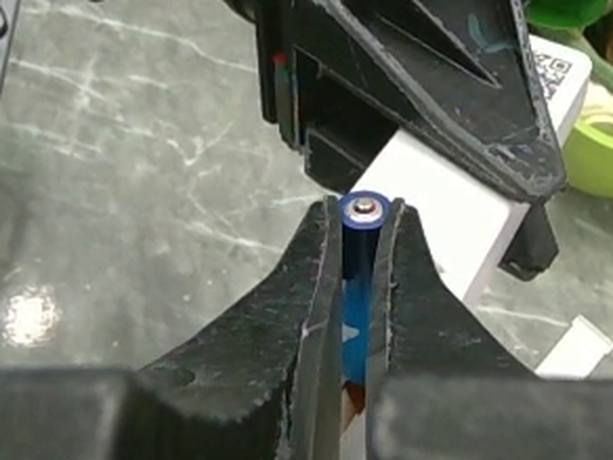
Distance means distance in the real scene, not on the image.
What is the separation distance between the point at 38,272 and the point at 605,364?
324 millimetres

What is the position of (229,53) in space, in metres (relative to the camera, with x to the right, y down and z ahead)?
(-0.054, -0.124, 0.582)

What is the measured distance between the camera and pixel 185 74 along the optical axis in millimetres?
566

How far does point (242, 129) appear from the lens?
0.545 meters

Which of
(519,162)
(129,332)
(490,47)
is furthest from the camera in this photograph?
(129,332)

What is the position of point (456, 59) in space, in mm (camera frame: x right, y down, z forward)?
(38, -44, 207)

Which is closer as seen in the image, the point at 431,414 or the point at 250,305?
the point at 431,414

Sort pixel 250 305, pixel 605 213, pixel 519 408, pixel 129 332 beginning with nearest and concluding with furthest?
pixel 519 408
pixel 250 305
pixel 129 332
pixel 605 213

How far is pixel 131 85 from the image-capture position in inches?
21.93

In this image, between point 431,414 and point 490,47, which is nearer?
point 431,414

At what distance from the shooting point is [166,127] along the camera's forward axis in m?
0.541

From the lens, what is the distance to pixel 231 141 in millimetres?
539

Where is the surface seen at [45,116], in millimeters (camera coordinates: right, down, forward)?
(-165, -73, 537)

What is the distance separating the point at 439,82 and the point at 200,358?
0.443 feet

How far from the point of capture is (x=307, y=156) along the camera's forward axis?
0.247m

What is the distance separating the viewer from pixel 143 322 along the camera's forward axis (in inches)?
18.38

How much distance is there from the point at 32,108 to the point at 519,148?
0.419m

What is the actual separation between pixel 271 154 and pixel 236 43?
0.103 m

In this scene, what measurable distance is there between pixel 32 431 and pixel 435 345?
2.21 inches

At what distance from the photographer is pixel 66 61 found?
56.2cm

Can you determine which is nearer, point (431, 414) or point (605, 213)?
point (431, 414)

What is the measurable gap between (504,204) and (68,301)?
33.4 centimetres

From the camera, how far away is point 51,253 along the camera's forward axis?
48.4 cm
